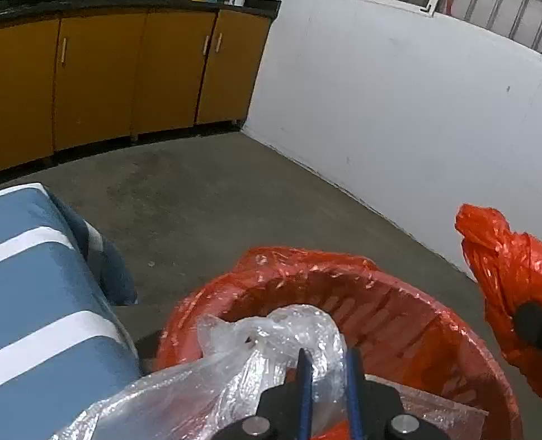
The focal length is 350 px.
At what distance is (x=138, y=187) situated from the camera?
4.575 feet

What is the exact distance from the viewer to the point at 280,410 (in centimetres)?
7.9

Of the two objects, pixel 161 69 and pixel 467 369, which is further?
pixel 161 69

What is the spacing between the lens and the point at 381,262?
125.9cm

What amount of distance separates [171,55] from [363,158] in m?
1.092

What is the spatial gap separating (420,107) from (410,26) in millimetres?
386

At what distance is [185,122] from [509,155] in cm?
160.0

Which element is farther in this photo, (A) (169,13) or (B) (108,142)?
(B) (108,142)

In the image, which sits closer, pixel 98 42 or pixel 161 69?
pixel 98 42

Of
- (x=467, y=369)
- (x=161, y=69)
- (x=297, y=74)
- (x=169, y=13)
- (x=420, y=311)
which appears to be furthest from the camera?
(x=297, y=74)

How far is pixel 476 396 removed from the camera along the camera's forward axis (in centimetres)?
25.2

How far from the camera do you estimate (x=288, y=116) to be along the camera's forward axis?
1.876 metres

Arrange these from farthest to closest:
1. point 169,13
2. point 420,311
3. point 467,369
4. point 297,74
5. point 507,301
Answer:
point 297,74 > point 169,13 > point 420,311 > point 467,369 > point 507,301

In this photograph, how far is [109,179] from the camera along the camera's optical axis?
140.8 centimetres

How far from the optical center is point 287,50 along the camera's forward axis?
1768 millimetres

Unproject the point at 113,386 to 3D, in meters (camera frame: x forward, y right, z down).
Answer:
(0.187, -0.107, 0.100)

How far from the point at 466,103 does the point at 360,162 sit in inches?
23.24

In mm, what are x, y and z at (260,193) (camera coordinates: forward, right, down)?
(1530, -48, -117)

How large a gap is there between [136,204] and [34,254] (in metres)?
1.065

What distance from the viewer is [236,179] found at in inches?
62.96

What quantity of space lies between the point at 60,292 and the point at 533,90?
1437mm

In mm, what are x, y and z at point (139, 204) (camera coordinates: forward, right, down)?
(1285, -516, -73)

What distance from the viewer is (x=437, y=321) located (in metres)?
0.308
